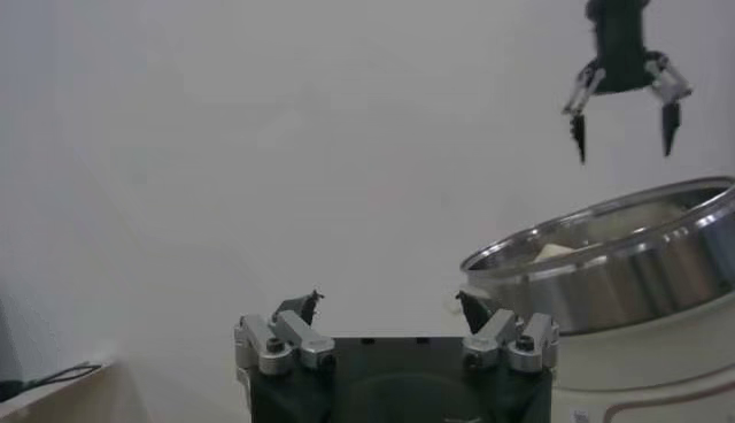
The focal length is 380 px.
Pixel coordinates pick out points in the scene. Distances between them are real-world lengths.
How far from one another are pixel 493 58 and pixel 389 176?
1.043ft

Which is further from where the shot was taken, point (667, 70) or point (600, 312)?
point (667, 70)

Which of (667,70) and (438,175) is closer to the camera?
(667,70)

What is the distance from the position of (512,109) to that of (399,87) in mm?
232

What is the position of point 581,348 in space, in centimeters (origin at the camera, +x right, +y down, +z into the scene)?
(18.5, 11.8, 32.7)

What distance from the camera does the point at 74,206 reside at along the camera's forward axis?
27.63 inches

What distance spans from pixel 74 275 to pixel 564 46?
3.463 ft

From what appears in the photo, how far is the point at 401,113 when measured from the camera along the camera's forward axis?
2.448 ft

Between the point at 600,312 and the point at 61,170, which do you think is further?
the point at 61,170

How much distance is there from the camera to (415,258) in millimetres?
736

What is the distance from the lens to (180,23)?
712 millimetres

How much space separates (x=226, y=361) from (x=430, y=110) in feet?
2.041

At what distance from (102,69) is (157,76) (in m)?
0.102

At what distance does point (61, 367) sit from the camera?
0.700 m

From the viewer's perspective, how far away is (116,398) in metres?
0.703

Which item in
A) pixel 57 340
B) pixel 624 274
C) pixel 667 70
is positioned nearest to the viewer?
pixel 624 274

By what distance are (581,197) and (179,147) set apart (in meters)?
0.791

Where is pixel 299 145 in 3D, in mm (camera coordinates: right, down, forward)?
(-136, -130, 730)

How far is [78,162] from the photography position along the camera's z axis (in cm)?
70.3

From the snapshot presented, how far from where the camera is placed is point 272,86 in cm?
72.8

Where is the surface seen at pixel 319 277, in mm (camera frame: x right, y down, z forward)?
(-95, 124, 727)

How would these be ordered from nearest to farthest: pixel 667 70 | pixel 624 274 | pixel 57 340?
pixel 624 274 → pixel 667 70 → pixel 57 340

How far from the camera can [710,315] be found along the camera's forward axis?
297 millimetres
